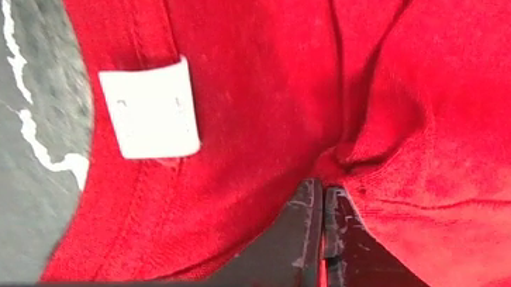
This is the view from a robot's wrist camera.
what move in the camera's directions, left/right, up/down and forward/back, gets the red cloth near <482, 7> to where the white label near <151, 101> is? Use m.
left 0.09 metres, then down 0.02 metres, then back 0.01 metres
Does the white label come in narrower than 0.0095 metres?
no
